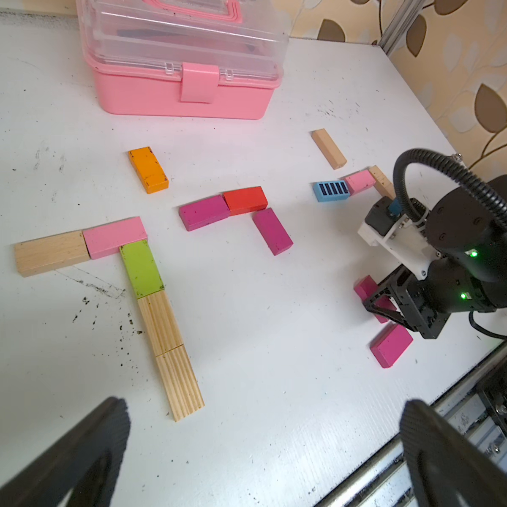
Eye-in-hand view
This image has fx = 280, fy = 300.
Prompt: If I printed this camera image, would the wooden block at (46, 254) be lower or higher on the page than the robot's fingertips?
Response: Higher.

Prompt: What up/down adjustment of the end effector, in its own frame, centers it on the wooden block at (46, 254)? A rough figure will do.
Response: 41 mm down.

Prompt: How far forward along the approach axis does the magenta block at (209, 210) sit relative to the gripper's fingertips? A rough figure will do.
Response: Around 287 mm.

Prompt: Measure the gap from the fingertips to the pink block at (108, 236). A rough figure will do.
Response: Around 282 mm.

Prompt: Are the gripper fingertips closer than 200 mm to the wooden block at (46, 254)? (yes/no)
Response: No.

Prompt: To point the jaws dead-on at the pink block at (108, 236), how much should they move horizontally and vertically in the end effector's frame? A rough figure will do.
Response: 172 mm left / 37 mm down.

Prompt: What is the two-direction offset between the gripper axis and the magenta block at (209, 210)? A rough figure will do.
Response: 73 mm left / 31 mm down.

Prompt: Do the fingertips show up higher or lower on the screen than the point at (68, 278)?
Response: Lower.

